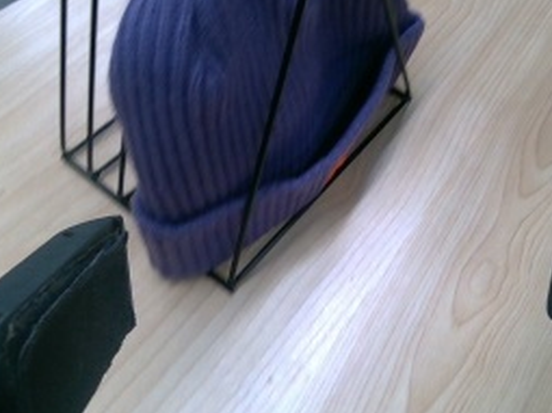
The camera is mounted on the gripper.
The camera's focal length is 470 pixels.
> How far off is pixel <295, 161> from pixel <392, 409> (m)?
0.137 m
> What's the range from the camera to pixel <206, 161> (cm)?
Its depth is about 20.0 cm.
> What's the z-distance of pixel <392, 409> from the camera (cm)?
22.3 cm, roughly.
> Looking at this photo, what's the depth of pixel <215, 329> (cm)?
Roughly 25.1 cm.
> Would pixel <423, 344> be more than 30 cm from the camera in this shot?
no
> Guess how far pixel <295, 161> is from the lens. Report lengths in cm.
Its depth is about 26.2 cm.
